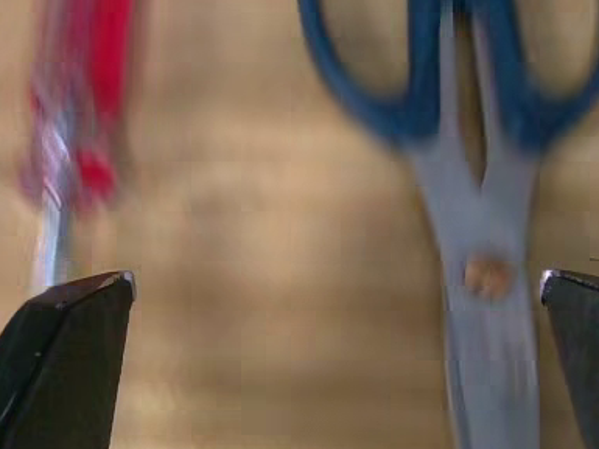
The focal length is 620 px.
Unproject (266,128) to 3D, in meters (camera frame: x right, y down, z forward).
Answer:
(-0.008, -0.024, 0.152)

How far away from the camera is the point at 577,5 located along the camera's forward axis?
15.1cm

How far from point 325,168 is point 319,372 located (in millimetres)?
48

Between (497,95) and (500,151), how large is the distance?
0.043ft

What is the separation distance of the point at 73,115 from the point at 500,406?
113 millimetres

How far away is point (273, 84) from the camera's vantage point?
0.508 ft

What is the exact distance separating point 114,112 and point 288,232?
52mm

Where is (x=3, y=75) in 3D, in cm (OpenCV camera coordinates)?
(-7.8, -4.0, 16.2)

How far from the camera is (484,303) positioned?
12.7 centimetres

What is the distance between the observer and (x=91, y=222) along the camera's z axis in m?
0.148

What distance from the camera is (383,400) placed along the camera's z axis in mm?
130

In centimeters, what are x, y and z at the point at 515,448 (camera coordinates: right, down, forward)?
(4.2, 4.4, 11.9)

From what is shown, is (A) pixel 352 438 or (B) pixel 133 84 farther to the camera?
(B) pixel 133 84

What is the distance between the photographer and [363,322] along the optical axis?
13.5 cm

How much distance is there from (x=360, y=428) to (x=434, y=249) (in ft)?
0.140

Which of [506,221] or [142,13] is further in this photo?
[142,13]

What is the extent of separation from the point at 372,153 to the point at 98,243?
0.226 ft

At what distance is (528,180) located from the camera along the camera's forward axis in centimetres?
13.5

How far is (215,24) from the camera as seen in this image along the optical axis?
161 millimetres

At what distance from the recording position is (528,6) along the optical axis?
0.500 feet
